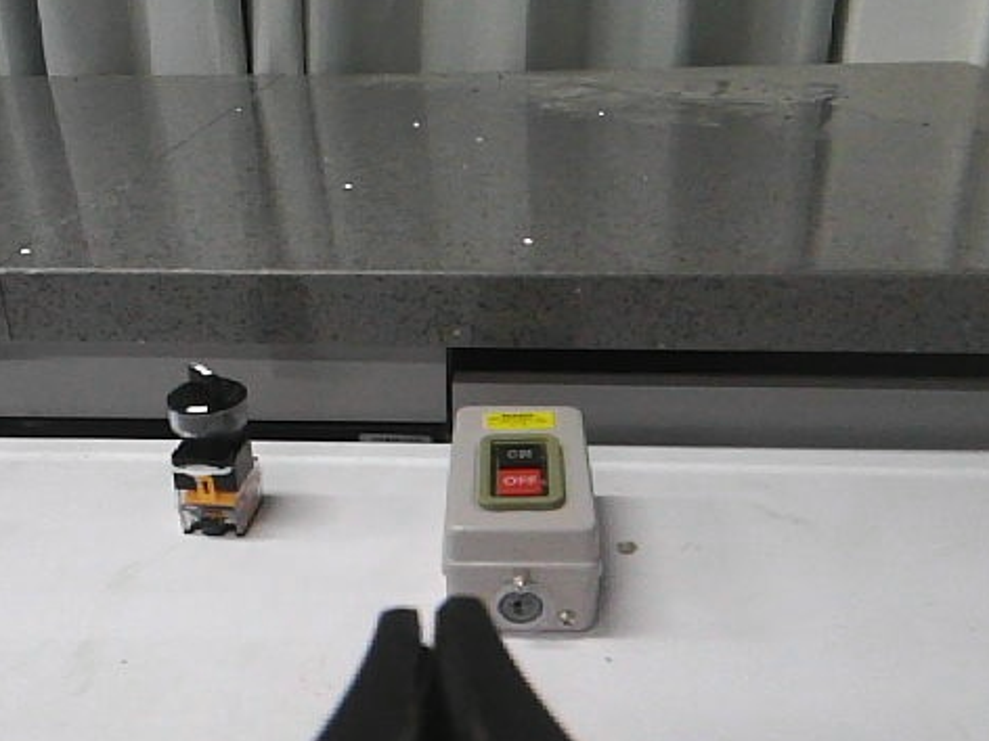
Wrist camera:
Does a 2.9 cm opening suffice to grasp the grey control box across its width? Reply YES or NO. NO
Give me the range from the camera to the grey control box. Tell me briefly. 38.1 cm.
